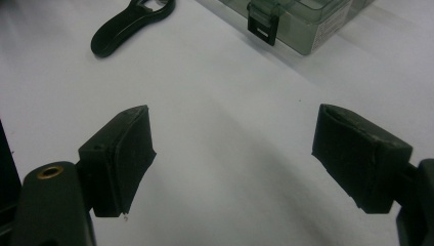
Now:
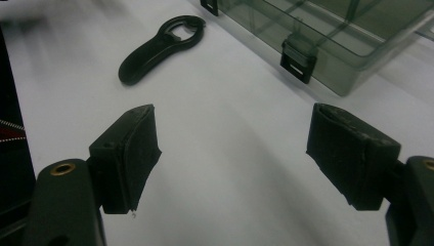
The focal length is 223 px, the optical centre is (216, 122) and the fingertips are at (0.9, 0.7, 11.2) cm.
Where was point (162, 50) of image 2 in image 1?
[133, 21]
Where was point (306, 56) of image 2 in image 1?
[269, 16]
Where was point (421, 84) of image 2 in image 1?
[374, 41]
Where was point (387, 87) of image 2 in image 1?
[346, 46]
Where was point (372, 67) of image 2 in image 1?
[328, 20]
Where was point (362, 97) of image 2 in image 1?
[324, 56]
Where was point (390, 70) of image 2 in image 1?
[348, 30]
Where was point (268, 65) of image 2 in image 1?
[237, 30]
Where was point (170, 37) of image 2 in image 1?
[141, 9]
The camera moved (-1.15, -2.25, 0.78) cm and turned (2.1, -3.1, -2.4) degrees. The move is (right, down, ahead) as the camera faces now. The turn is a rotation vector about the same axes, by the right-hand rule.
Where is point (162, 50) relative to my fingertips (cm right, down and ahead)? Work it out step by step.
In image 1: (133, 21)
Lens distortion: small
Corrected for the turn = (133, 21) rotated by (-2.1, 3.1, 2.4) degrees = (152, 29)
Parallax in y = 29 - 50 = -21 px
Pixels from centre = 29 - 122 = -93 px
Depth = (focal length * move down - pixels from centre * move ahead) / parallax = (223 * (-2.25) - (-93) * 0.78) / (-21) = (-501.75 - (-72.54)) / (-21) = -429.21 / (-21) = 20.4 cm
Right of the camera = (x - centre x) * depth / focal length = (162 - 216) * 20.4 / 223 = -4.9 cm
Down from the camera = (y - centre y) * depth / focal length = (50 - 122) * 20.4 / 223 = -6.6 cm
Offset = (right, down, depth) - fingertips = (-4.9, -6.6, 20.4) - (0.9, 0.7, 11.2) = (-5.8, -7.3, 9.2) cm
Would closing now pinch that exact spot? no
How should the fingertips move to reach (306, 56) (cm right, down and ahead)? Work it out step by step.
In image 1: (269, 16)
Lens distortion: small
Corrected for the turn = (269, 16) rotated by (-2.1, 3.1, 2.4) degrees = (285, 27)
Parallax in y = 27 - 56 = -29 px
Pixels from centre = 27 - 122 = -95 px
Depth = (focal length * move down - pixels from centre * move ahead) / parallax = (223 * (-2.25) - (-95) * 0.78) / (-29) = (-501.75 - (-74.1)) / (-29) = -427.65 / (-29) = 14.7 cm
Right of the camera = (x - centre x) * depth / focal length = (306 - 216) * 14.7 / 223 = 5.9 cm
Down from the camera = (y - centre y) * depth / focal length = (56 - 122) * 14.7 / 223 = -4.4 cm
Offset = (right, down, depth) - fingertips = (5.9, -4.4, 14.7) - (0.9, 0.7, 11.2) = (5.0, -5.1, 3.5) cm
Would closing now pinch that exact spot? no
